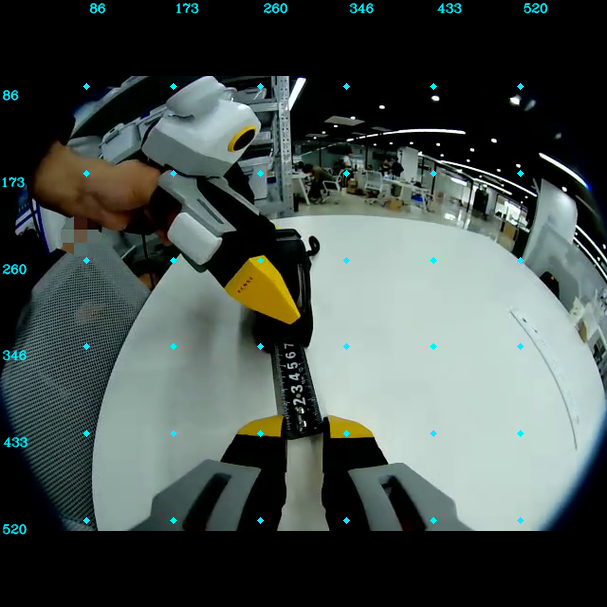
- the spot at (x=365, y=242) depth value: 35.0 cm
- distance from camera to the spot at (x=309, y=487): 9.1 cm
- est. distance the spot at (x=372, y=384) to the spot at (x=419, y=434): 5.7 cm
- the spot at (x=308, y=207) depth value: 332.2 cm
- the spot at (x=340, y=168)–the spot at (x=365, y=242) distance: 512.7 cm
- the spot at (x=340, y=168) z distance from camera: 394.9 cm
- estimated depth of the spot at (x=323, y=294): 22.9 cm
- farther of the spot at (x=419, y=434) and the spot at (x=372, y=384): the spot at (x=372, y=384)
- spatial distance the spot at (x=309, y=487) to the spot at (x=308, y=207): 388.0 cm
